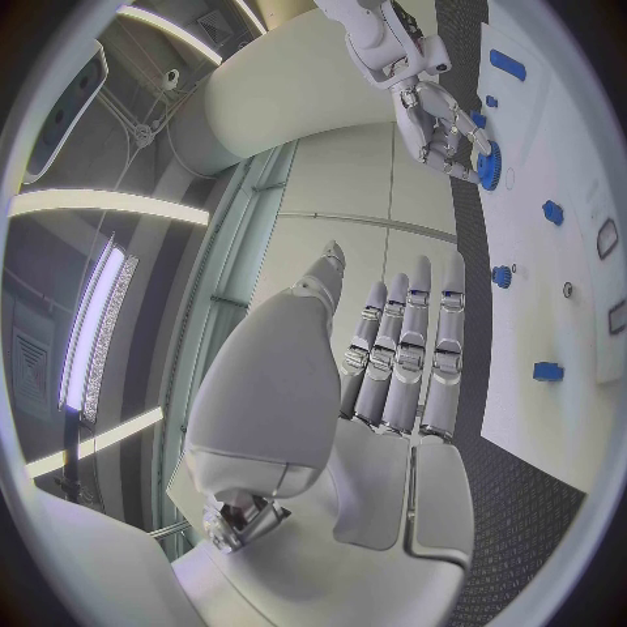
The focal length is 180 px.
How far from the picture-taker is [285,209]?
129.5cm

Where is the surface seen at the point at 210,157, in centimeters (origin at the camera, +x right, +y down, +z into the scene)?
(-112.6, -137.5, 141.0)

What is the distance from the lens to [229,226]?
191.2 cm

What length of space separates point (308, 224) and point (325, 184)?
30.6 cm

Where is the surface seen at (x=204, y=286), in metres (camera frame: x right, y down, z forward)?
(-1.263, -0.275, 1.766)

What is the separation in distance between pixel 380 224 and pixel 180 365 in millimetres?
2159

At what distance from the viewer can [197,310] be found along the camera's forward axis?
5.692ft

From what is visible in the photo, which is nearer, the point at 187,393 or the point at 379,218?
the point at 379,218

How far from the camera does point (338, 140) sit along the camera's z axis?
125.9 cm

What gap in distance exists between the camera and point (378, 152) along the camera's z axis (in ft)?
3.65

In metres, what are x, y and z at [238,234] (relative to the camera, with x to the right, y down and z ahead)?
(-0.976, -0.835, 2.018)

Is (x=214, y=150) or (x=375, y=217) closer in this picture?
(x=375, y=217)

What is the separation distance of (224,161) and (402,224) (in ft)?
6.11

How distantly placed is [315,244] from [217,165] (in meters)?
1.53

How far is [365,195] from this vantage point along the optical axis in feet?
3.57

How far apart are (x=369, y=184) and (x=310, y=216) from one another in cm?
46.3

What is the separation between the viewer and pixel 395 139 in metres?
1.08

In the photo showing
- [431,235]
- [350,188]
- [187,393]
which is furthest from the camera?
[187,393]

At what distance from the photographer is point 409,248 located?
93.7cm

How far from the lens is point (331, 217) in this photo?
114.3cm

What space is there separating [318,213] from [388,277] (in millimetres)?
620

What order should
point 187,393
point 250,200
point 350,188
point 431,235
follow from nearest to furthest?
point 431,235 < point 350,188 < point 187,393 < point 250,200

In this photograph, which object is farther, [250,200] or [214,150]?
[250,200]
